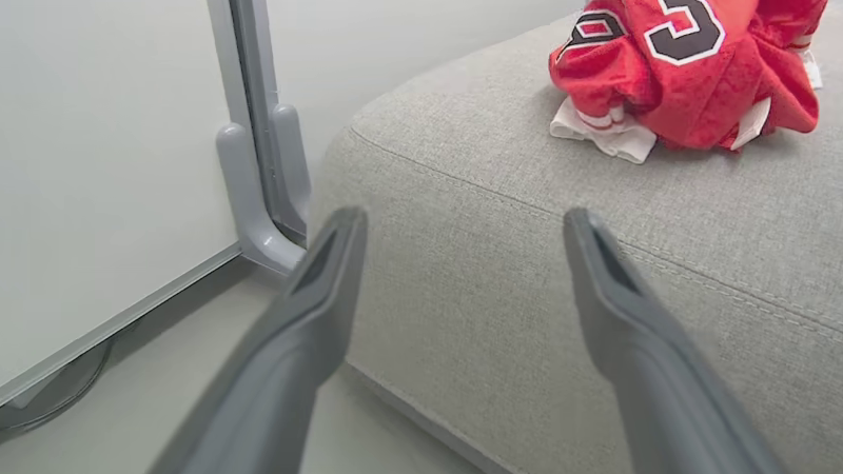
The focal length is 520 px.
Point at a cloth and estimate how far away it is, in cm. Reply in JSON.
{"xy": [686, 45], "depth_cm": 29.3}
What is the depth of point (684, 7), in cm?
30.2
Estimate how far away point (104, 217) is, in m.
0.516
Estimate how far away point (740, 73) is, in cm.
30.3
